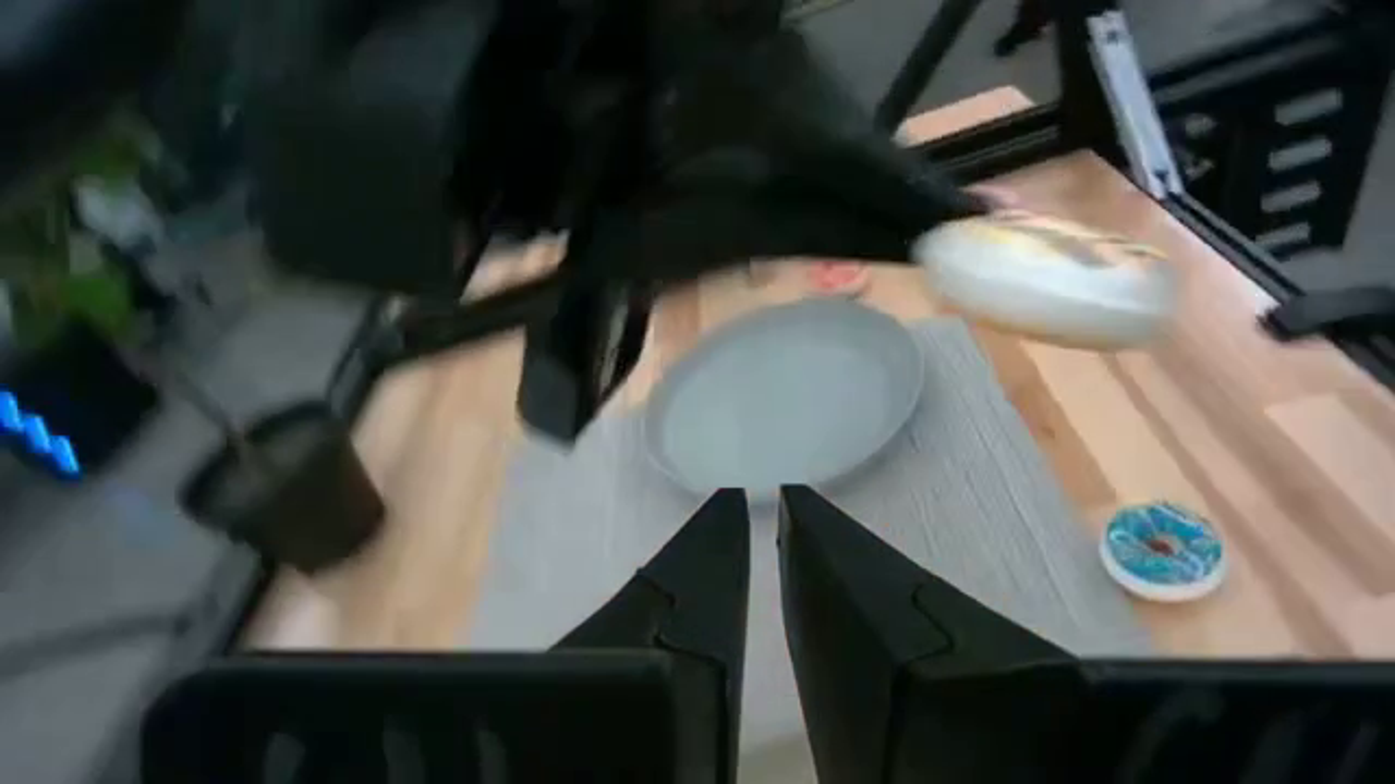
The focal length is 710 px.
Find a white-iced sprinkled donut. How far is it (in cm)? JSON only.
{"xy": [1069, 284], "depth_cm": 12.7}
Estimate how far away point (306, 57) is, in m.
0.102
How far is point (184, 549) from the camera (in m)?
2.304
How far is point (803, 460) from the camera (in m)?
0.458
